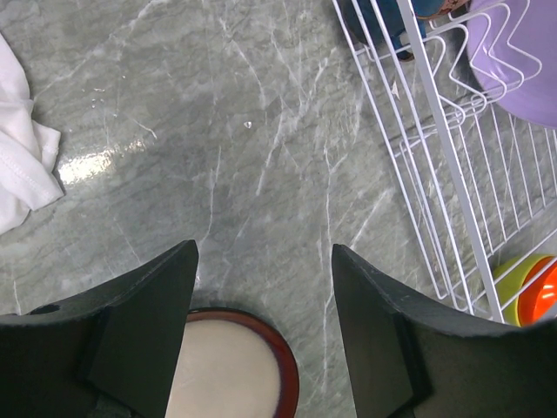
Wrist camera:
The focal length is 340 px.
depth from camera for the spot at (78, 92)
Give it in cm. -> 26.3 centimeters
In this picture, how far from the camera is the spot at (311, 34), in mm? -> 331 millimeters
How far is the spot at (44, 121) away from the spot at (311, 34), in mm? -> 246 millimeters
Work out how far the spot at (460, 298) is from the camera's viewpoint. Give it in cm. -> 45.9 centimeters
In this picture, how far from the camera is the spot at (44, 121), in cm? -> 25.6 centimeters
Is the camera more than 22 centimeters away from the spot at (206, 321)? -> yes
